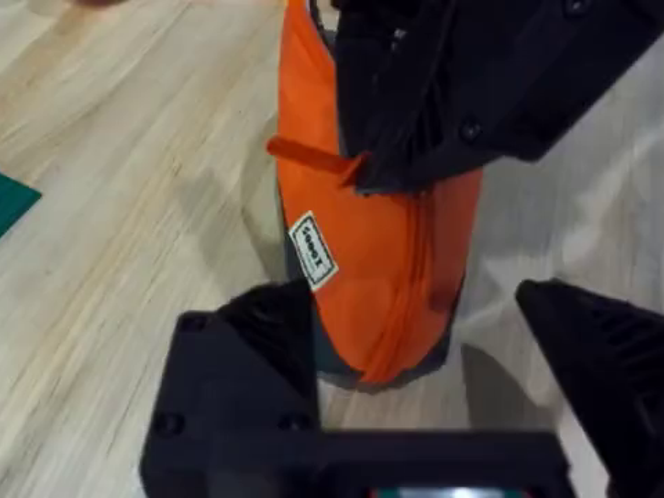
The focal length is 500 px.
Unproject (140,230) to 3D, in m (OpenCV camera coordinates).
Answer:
(-0.118, -0.011, 0.302)

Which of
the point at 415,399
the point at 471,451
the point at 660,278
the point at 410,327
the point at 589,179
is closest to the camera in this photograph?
the point at 471,451

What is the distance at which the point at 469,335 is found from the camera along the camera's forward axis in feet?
0.915

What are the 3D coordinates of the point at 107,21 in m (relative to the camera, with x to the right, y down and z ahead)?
(-0.187, -0.189, 0.411)

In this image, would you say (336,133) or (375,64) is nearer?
(375,64)

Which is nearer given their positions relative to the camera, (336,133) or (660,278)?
(336,133)

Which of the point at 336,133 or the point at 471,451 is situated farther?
the point at 336,133

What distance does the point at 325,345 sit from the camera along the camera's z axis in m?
0.245

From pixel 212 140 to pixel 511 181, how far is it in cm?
20.3

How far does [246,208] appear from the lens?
1.037ft

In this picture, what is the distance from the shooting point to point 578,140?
36.4 centimetres

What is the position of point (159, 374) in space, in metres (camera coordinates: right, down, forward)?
(-0.090, 0.065, 0.256)

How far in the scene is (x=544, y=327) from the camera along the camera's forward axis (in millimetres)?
177

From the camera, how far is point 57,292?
0.277 metres

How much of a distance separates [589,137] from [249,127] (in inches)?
9.43

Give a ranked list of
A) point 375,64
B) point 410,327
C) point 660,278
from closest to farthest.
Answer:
point 375,64 → point 410,327 → point 660,278

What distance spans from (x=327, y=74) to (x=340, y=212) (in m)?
0.061

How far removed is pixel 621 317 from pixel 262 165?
0.231 metres

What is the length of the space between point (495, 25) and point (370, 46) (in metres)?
0.066

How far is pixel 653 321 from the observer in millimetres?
168

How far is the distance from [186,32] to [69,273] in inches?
9.06

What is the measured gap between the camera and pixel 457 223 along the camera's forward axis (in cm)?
22.5

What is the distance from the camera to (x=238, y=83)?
377mm
